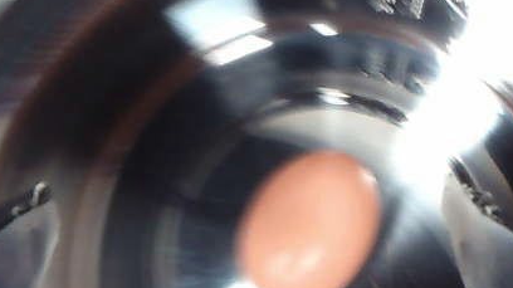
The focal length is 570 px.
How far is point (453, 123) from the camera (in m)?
0.23
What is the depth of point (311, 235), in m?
0.19
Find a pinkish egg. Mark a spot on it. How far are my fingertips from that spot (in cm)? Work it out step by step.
Where the fingertips would meet: pixel (254, 200), depth ≈ 13.4 cm
Pinkish egg: pixel (308, 229), depth ≈ 18.7 cm
Ahead = object depth − fingertip depth = 18.7 − 13.4 = 5.3 cm
Right of the fingertips ≈ 1.8 cm
Down from the fingertips ≈ 2.0 cm
Total distance = √(ahead² + right² + down²) = √(5.3² + 1.8² + 2.0²) = 5.9 cm
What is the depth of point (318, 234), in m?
0.19
